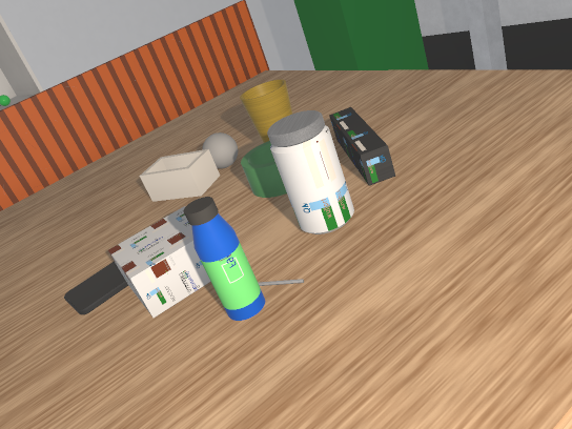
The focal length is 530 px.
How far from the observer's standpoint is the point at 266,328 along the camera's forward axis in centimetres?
51.6

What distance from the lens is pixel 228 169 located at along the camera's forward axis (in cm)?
91.3

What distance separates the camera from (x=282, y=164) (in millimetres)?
593

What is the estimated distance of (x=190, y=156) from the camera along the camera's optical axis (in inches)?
35.19

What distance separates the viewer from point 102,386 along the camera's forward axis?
522mm

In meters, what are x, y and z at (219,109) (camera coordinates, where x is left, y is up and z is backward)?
(0.158, 0.247, -1.268)

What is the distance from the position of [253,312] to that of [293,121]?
0.706 feet

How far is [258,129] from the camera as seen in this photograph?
0.89 metres

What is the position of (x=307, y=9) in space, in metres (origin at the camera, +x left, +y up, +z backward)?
(-0.083, 0.788, -2.076)

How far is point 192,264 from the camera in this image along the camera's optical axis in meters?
0.60

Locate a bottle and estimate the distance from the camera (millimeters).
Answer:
[224, 260], 506 millimeters

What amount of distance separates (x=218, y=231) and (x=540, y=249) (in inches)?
11.58

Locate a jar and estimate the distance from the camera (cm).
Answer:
[311,171], 58.6 cm

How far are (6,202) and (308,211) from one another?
32.95 inches

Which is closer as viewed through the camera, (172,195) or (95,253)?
(95,253)

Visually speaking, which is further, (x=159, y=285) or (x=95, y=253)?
(x=95, y=253)

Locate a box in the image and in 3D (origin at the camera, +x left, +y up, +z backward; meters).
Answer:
(363,146), at (-0.100, 0.088, -0.695)

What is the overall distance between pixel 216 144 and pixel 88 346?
0.41m

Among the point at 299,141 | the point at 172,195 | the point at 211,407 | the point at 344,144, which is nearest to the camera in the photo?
the point at 211,407

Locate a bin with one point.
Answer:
[180,179]

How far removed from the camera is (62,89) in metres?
1.18
